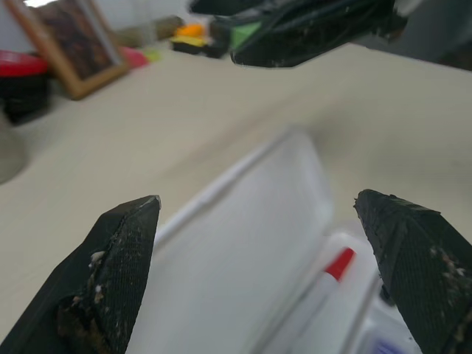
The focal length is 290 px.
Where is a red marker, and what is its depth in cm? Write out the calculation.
Position in the image: (308, 304)
Opposite edges: (299, 298), (317, 313)
Size in the image = √((317 - 299)² + (313 - 298)²) = 23 px
Real size ≈ 1.5 cm
Distance = focal length · real size / size in the image = 290 · 1.5 / 23 = 18.9 cm
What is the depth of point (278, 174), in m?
0.205
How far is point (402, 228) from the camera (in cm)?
7.6
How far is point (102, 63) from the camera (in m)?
0.485
